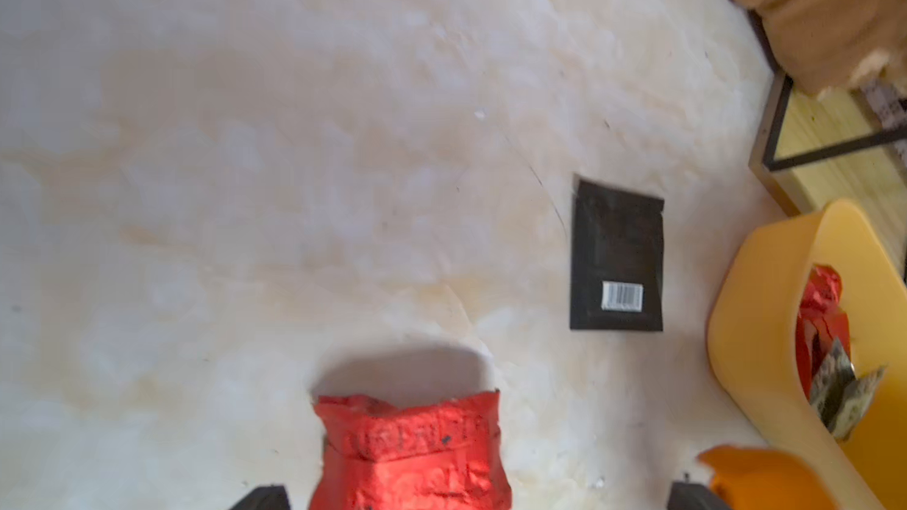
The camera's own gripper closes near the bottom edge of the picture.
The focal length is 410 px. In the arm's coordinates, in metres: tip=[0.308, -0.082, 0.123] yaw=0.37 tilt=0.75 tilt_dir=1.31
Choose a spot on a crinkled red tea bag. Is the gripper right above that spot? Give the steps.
Crinkled red tea bag: pixel (411, 469)
Spot straight below the gripper: (374, 428)
Error right in the picture ≈ 0.017 m
Error up in the picture ≈ -0.017 m
Picture right, in the arm's axes = (cos(yaw), sin(yaw)) = (cos(0.37), sin(0.37)) = (0.932, 0.362)
Picture up, in the arm's axes = (-sin(yaw), cos(yaw)) = (-0.362, 0.932)
Move = error right · picture right + error up · picture up = 0.017 · (0.932, 0.362) + (-0.017) · (-0.362, 0.932) = (0.022, -0.010) m
Goal = tip + move = (0.308, -0.082) + (0.022, -0.010) = (0.330, -0.092) m
Length of the move = √(0.022² + (-0.010)²) = 0.024 m
Lined up (within 0.02 m)? 0.024 ≥ 0.02, so no
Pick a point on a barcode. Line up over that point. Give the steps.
Barcode: pixel (623, 297)
Spot straight below the gripper: (374, 428)
Error right in the picture ≈ 0.170 m
Error up in the picture ≈ 0.056 m
Picture right, in the arm's axes = (cos(yaw), sin(yaw)) = (cos(0.37), sin(0.37)) = (0.932, 0.362)
Picture up, in the arm's axes = (-sin(yaw), cos(yaw)) = (-0.362, 0.932)
Move = error right · picture right + error up · picture up = 0.170 · (0.932, 0.362) + 0.056 · (-0.362, 0.932) = (0.138, 0.114) m
Goal = tip + move = (0.308, -0.082) + (0.138, 0.114) = (0.446, 0.032) m
Length of the move = √(0.138² + 0.114²) = 0.179 m
Lined up to begin with (within 0.02 m)? 0.179 ≥ 0.02, so no
